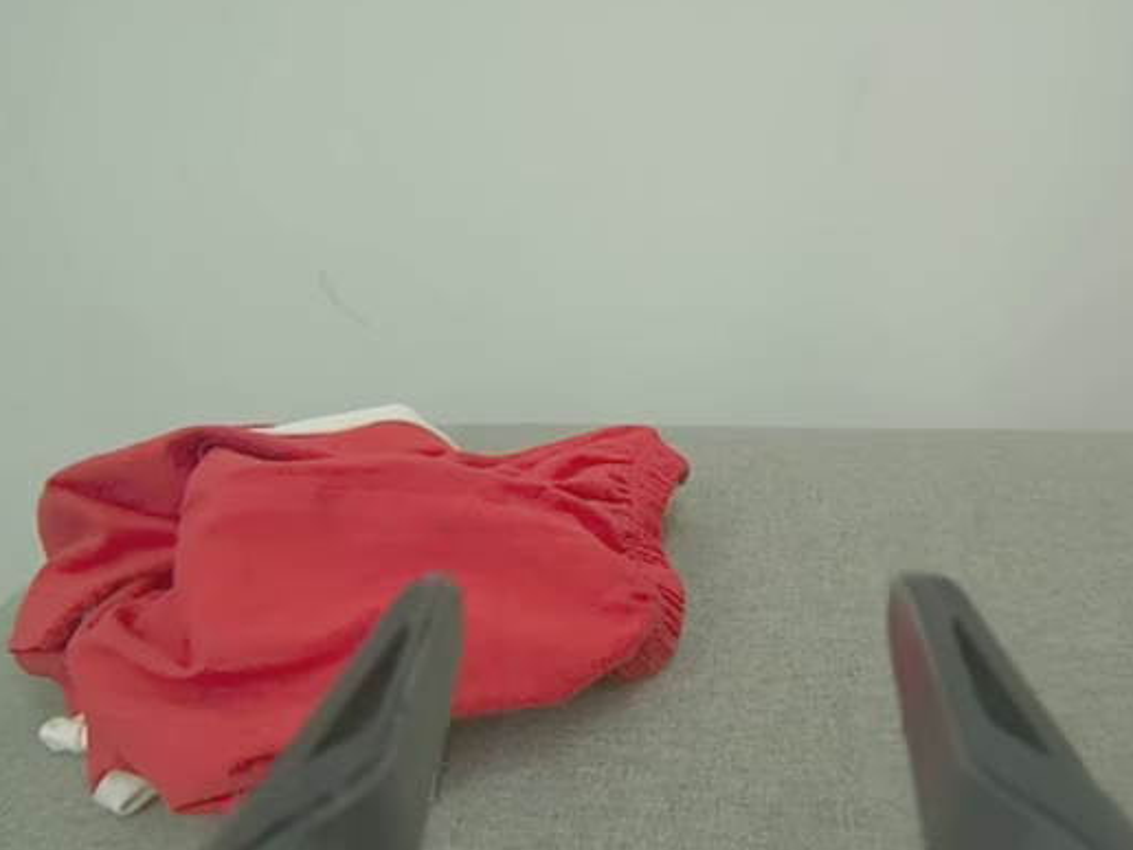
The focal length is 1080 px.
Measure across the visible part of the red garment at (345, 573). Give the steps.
Real size ≈ 21.5 cm
Endpoints: (29, 669), (686, 470)
Size in pixels = √((686 − 29)² + (669 − 470)²) = 686 px
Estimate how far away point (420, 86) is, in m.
0.592
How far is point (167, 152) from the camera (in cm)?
62.7
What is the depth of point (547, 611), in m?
0.286
